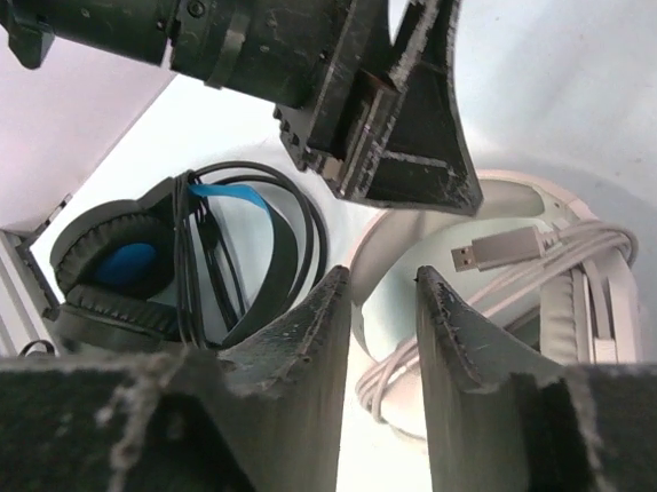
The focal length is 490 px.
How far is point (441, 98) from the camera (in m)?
0.21
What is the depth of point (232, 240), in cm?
45.2
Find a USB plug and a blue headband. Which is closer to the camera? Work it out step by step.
USB plug: at (496, 250), depth ≈ 25.5 cm
Blue headband: at (238, 191), depth ≈ 41.8 cm
Comparison: 25.5 < 41.8
Answer: USB plug
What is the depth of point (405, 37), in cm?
19.0
